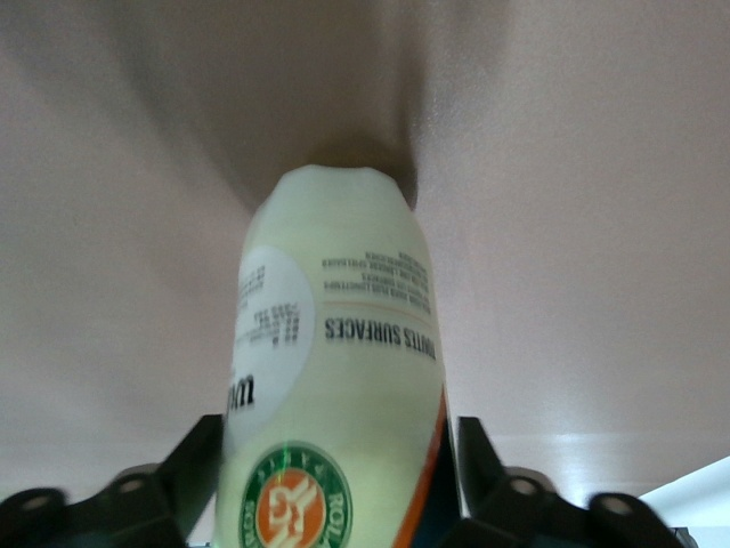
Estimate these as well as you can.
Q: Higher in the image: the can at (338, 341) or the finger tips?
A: the can at (338, 341)
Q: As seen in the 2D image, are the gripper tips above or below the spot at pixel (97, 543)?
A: above
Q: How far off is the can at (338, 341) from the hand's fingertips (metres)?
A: 0.06 m
